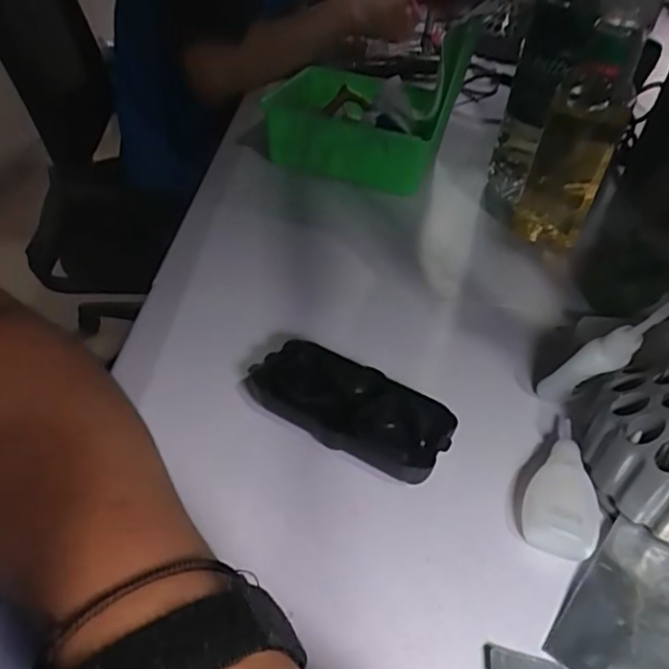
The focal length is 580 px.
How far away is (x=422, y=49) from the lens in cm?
103.8

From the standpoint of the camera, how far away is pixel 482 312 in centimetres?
45.1

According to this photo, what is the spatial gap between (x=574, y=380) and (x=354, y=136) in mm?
353

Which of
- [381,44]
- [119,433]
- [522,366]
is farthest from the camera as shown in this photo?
[381,44]

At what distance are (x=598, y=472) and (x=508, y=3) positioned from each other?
947mm

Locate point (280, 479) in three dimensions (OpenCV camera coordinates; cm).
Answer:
(-2.9, 7.6, 30.4)

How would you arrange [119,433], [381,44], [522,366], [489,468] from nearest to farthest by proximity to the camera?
[119,433] < [489,468] < [522,366] < [381,44]

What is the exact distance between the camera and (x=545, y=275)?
1.644ft

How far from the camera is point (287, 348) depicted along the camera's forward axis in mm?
347

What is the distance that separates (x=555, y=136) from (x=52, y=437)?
453mm

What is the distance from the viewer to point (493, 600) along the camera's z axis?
270 mm

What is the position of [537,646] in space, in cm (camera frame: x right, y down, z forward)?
(8.9, 13.7, 25.4)

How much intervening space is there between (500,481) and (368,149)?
1.238ft

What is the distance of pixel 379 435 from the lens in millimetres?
302

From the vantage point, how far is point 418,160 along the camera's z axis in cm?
57.9

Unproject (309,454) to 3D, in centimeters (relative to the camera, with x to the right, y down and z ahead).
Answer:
(-1.4, 6.6, 31.9)

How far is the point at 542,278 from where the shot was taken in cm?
49.5

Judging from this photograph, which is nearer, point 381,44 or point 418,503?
point 418,503

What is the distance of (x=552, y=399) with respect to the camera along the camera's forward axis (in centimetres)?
37.1

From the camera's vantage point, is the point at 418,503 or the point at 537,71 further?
the point at 537,71

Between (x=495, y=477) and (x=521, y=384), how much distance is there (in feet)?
0.279

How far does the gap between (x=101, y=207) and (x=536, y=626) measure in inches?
33.03

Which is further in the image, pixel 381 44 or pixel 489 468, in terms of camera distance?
pixel 381 44
